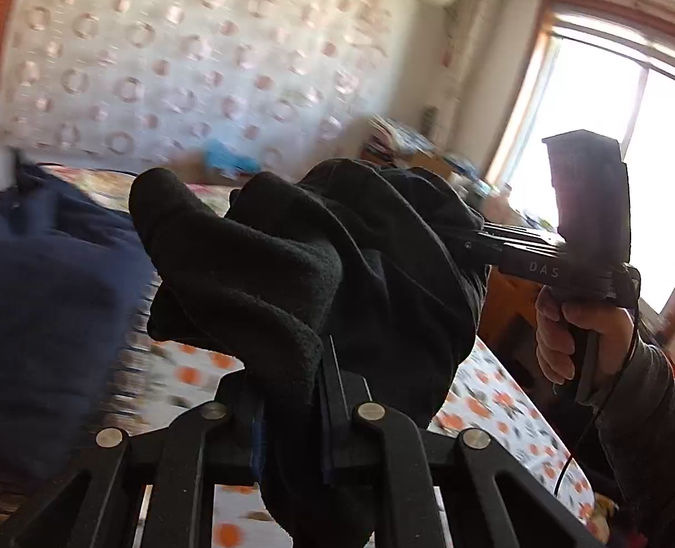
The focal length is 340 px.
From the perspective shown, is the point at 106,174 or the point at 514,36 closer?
the point at 106,174

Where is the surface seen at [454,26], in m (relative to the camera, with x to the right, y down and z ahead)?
(0.846, -1.612, 1.729)

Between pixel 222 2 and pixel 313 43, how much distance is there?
1.876 ft

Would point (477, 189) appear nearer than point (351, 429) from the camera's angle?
No

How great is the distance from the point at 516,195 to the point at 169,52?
2.008 m

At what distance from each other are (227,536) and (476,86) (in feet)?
7.705

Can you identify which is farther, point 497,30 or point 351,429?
point 497,30

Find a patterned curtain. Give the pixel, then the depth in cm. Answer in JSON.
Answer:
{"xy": [191, 56], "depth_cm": 138.5}

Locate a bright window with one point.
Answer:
[634,166]

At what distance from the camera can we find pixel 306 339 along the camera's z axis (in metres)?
0.093

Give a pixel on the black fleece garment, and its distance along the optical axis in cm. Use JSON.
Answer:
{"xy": [302, 278], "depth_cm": 9.9}

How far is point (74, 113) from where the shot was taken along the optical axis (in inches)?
48.52

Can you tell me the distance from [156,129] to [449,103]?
5.762ft

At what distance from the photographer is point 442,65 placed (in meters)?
1.966

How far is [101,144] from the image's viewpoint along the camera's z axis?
4.639 feet

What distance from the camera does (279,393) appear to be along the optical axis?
90 millimetres

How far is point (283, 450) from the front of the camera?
90 mm

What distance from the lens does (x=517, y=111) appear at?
64.34 inches

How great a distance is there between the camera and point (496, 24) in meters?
1.592

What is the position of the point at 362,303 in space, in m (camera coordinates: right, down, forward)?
(0.009, 0.011, 0.130)
